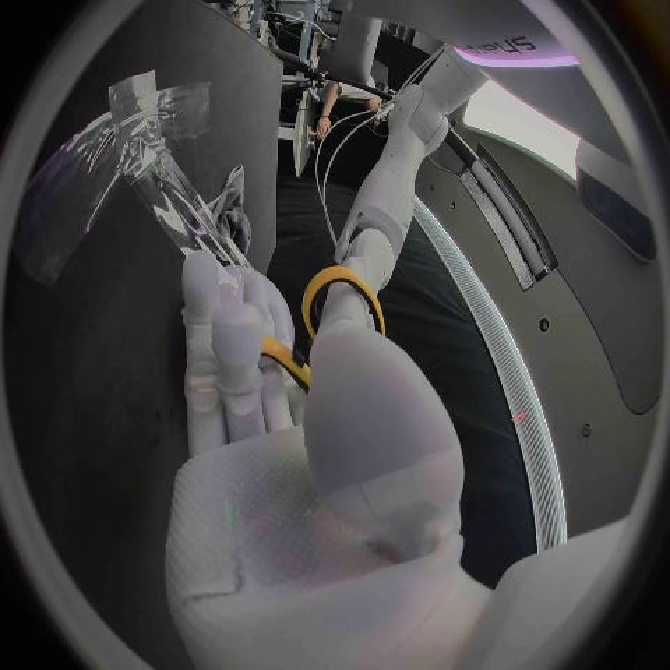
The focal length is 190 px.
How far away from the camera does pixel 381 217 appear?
258 millimetres

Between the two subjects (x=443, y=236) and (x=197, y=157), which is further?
(x=443, y=236)

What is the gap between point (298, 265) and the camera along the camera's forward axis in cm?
126.1

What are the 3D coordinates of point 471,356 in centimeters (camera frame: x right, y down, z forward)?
(105.4, 13.6, 117.2)

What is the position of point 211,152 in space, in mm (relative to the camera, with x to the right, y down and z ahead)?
(-192, -236, 216)

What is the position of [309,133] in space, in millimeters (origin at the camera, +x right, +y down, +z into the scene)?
(-189, -1475, 1351)

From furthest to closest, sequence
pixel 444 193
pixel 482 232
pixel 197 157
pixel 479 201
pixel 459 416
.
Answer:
pixel 444 193, pixel 482 232, pixel 459 416, pixel 479 201, pixel 197 157

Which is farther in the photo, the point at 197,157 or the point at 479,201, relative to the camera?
the point at 479,201

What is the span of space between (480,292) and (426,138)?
1527 mm

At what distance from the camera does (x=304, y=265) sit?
1270mm

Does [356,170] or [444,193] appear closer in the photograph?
[444,193]

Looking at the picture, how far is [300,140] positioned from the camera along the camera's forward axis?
1189mm

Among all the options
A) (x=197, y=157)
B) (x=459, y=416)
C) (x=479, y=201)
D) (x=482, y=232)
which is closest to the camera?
(x=197, y=157)

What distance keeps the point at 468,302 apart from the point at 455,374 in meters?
0.737

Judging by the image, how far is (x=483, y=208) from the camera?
424 mm

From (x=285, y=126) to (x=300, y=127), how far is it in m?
0.209

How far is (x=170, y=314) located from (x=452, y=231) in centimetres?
229.0

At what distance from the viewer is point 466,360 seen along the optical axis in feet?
3.757

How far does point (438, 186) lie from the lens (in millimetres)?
1844

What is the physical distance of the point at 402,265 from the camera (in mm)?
1560

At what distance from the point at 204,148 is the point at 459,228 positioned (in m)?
2.153

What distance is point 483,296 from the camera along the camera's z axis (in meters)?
1.282

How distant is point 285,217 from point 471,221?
1.808 metres
